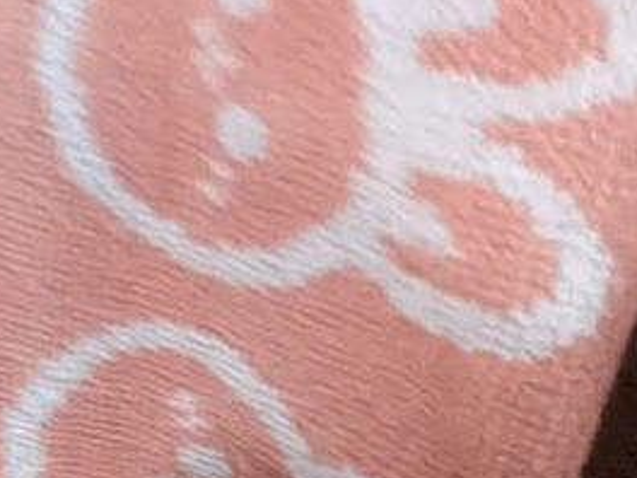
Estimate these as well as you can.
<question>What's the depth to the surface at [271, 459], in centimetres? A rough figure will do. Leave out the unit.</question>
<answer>10</answer>
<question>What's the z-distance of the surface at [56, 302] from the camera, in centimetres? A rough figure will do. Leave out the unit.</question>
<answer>10</answer>
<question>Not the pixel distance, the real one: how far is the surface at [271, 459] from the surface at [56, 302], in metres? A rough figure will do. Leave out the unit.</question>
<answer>0.03</answer>
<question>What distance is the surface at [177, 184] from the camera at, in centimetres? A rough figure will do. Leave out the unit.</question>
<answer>9</answer>
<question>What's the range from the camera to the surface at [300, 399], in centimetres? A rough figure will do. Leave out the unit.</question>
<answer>9</answer>
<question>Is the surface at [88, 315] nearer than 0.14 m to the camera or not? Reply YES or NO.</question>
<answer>YES</answer>
